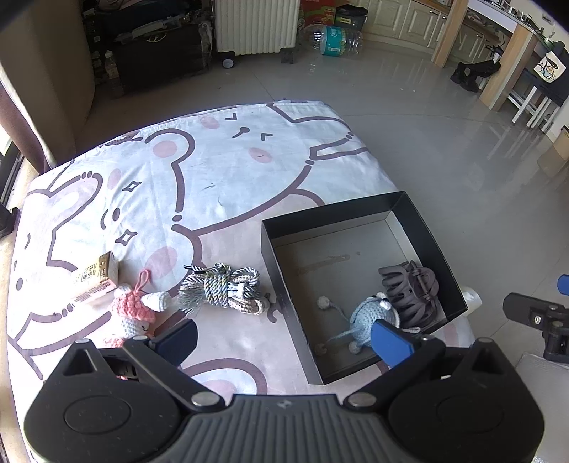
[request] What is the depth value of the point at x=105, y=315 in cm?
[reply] 28.2
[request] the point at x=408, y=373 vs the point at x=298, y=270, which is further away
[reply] point at x=298, y=270
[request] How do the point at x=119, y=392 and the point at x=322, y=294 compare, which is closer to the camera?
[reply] point at x=119, y=392
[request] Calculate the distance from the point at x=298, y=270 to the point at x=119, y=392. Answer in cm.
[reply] 28.1
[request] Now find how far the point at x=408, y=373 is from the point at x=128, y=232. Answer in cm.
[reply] 38.2
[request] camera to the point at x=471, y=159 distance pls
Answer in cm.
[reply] 78.5
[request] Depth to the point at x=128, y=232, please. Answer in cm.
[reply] 33.6
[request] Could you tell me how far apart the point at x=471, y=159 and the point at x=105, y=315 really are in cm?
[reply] 117.8
